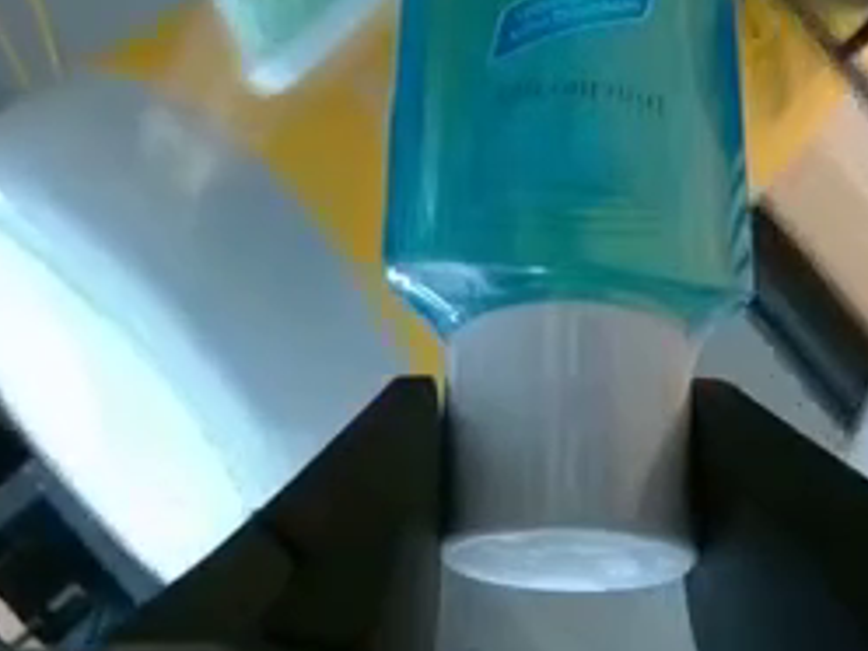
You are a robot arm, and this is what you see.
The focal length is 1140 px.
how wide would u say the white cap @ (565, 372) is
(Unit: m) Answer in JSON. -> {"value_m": 0.019}
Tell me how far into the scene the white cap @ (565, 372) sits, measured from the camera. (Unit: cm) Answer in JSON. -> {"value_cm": 9.3}
